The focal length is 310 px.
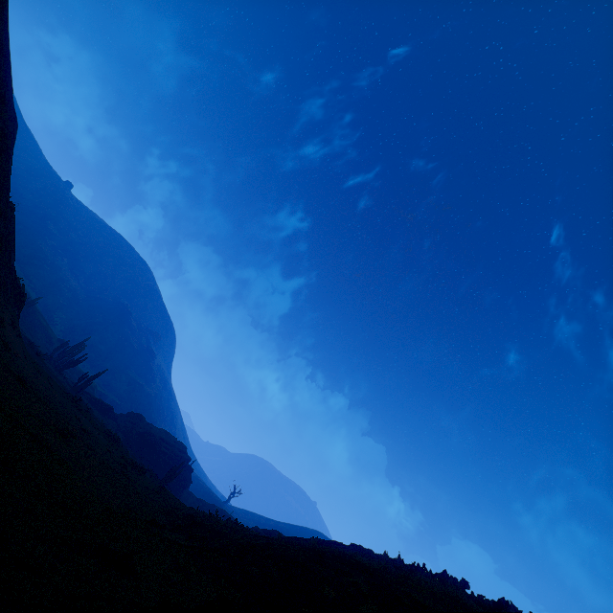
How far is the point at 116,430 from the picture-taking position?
41531 millimetres

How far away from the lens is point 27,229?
7756 cm

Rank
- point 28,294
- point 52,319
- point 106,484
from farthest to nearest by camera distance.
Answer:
1. point 52,319
2. point 28,294
3. point 106,484

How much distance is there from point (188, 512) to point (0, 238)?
16.8 metres

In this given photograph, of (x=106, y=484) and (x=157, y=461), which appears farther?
(x=157, y=461)

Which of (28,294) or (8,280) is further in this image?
(28,294)

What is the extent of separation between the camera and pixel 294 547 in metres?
8.62

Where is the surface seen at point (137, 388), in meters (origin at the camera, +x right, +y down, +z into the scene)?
(-42.64, 20.66, 77.31)

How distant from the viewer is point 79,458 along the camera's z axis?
9.66m

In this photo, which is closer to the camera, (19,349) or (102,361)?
(19,349)

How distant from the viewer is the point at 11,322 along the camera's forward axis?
17.1 m

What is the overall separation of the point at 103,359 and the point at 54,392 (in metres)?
67.4

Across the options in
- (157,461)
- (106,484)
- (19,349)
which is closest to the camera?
(106,484)

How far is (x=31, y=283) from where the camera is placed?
221 ft

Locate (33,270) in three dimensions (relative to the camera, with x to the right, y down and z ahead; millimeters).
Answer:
(-62899, -8262, 70500)

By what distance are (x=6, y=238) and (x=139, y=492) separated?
15.5 m

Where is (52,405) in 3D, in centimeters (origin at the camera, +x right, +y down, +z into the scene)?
(-1093, 426, 1317)

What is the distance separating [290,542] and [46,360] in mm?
39827

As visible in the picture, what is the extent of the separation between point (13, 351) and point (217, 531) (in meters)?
13.4

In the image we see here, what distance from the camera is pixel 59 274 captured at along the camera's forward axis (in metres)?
79.0

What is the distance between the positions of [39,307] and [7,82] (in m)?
70.2

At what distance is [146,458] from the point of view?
4050 centimetres

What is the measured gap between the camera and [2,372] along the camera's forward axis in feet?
32.7
